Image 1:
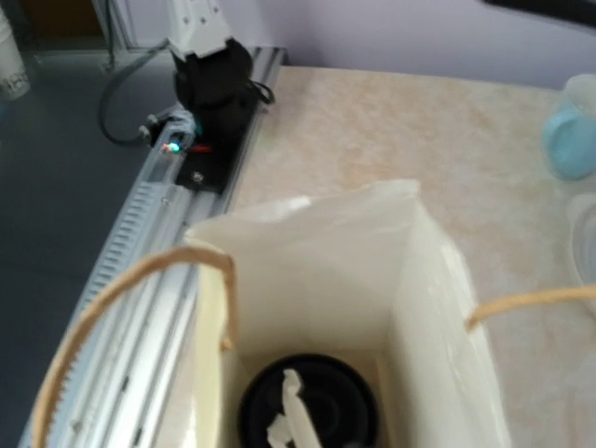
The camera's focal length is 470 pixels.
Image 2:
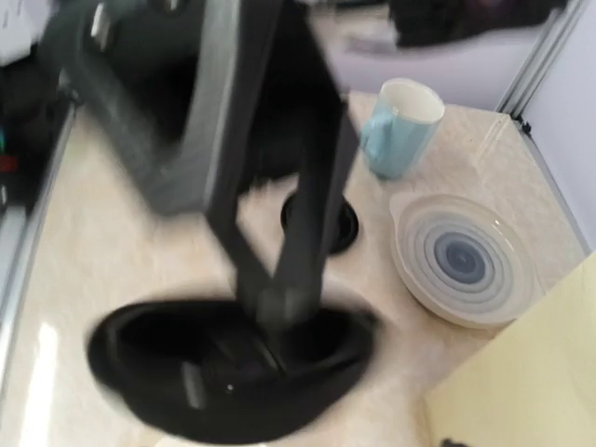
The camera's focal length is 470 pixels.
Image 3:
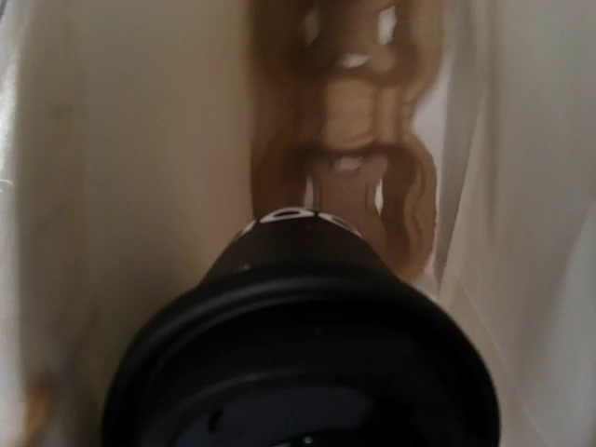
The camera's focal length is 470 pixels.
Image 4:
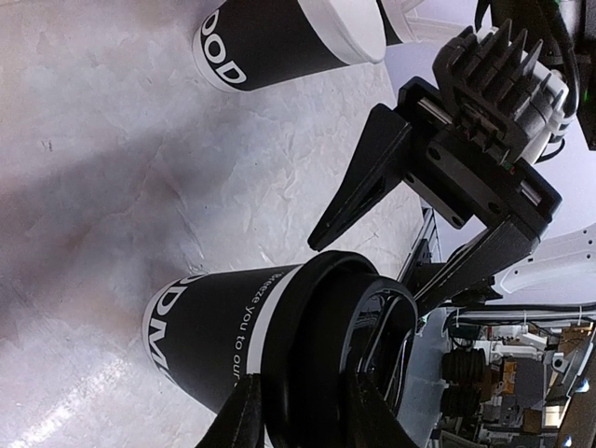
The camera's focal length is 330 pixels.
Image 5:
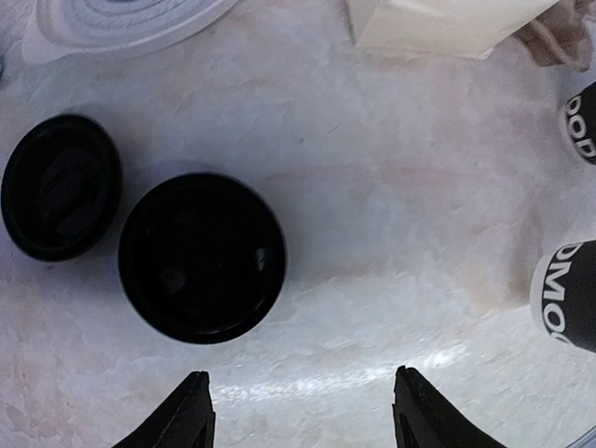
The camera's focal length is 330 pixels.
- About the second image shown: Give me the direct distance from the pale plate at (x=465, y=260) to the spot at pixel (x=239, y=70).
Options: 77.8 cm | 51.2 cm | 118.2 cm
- 51.2 cm
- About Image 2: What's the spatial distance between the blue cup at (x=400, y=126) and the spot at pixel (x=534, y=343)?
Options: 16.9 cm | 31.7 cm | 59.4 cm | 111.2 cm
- 31.7 cm
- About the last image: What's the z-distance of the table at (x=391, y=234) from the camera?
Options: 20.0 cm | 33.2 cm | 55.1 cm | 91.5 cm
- 20.0 cm
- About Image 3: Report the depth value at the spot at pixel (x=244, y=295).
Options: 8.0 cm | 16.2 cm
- 8.0 cm
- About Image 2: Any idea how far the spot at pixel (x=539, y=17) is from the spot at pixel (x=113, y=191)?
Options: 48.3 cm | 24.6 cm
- 48.3 cm
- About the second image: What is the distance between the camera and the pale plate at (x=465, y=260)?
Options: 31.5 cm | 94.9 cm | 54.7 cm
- 54.7 cm
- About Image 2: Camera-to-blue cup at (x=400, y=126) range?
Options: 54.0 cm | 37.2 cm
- 54.0 cm
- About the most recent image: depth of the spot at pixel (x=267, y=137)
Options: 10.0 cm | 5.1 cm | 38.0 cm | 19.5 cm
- 19.5 cm
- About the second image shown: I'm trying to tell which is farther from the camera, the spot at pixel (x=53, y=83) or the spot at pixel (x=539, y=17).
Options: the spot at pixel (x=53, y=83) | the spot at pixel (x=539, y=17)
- the spot at pixel (x=53, y=83)
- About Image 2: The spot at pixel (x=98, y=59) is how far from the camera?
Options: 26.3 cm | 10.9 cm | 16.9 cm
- 10.9 cm
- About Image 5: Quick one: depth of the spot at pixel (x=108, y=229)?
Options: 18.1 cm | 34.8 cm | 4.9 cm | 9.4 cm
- 18.1 cm
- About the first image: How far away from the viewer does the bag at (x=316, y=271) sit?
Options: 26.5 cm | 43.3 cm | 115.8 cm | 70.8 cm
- 26.5 cm
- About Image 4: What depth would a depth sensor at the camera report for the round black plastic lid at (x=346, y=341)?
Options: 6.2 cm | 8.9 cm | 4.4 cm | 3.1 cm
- 8.9 cm
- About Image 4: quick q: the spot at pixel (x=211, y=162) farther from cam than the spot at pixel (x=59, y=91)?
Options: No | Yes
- Yes
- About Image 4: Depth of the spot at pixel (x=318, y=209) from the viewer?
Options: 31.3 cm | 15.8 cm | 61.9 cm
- 31.3 cm
